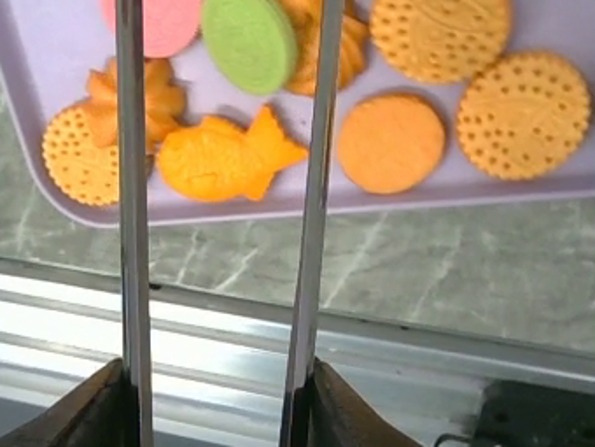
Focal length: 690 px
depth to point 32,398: 39.3 centimetres
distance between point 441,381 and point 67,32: 23.6 centimetres
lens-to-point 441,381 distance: 33.8 centimetres
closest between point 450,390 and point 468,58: Point 468,58
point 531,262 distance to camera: 30.7 centimetres
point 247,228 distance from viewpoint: 32.5 centimetres
